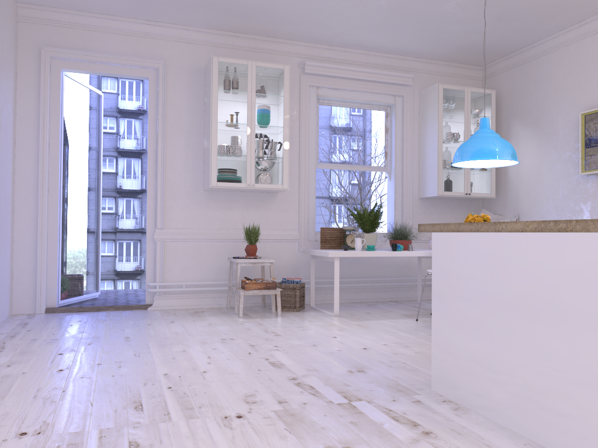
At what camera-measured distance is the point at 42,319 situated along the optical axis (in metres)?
4.59

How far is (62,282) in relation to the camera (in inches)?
209

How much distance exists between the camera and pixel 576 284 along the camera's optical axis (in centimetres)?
180

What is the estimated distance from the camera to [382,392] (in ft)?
8.41

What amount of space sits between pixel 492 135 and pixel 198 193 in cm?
293

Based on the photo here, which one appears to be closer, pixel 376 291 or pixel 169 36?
pixel 169 36

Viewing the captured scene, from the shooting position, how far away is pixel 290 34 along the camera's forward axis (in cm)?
557

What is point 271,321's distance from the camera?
181 inches

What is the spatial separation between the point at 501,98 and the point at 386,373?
182 inches

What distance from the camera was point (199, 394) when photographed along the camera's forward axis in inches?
99.1

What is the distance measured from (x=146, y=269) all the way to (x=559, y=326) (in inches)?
168

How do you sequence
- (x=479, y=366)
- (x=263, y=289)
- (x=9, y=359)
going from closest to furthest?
(x=479, y=366), (x=9, y=359), (x=263, y=289)

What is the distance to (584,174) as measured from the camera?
5.14 metres

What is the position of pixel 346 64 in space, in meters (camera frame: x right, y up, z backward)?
(0.55, 1.86, -6.04)

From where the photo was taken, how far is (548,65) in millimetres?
5661

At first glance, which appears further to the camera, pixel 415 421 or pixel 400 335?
pixel 400 335

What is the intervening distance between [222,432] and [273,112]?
3833mm

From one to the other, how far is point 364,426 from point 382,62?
4977 mm

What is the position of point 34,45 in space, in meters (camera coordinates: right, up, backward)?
(-2.54, 1.71, -4.96)

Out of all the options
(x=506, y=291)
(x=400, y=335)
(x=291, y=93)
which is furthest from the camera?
(x=291, y=93)

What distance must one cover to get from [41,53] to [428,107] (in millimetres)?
4190

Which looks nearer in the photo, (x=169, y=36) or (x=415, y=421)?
(x=415, y=421)

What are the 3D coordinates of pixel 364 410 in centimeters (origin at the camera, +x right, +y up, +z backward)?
(29, -83, -230)
